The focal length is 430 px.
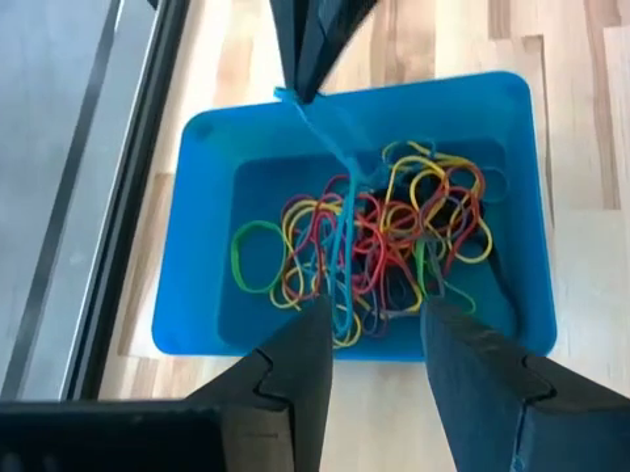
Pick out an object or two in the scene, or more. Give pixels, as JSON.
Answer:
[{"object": "blue band", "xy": [349, 199]}]

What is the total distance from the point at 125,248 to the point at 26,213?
1.623 m

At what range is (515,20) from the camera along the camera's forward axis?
35.5 cm

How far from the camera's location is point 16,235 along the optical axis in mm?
1704

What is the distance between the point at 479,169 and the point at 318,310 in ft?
0.865

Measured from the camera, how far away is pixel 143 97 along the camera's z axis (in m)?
0.456

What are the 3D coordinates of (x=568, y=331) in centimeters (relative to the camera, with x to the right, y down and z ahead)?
(17.0, 6.4, 27.3)

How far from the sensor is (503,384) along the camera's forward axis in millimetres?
62

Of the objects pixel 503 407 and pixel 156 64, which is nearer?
pixel 503 407

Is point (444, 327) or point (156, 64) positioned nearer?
point (444, 327)

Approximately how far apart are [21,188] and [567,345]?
2035 mm

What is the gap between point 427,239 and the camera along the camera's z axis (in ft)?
0.954

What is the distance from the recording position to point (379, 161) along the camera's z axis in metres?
0.350

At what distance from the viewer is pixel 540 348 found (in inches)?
9.07

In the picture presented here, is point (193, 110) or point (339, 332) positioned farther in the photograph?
point (193, 110)

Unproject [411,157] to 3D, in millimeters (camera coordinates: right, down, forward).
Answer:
(70, -56, 303)

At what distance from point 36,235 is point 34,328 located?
0.361 m

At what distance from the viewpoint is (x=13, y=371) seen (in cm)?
152.2
